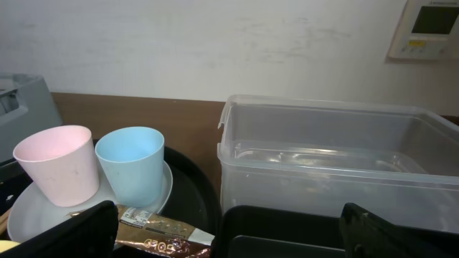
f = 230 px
Q1. Estimate the distance between the fingertips and the pink cup near <56, 164>. Measure in cm.
A1. Around 23.7 centimetres

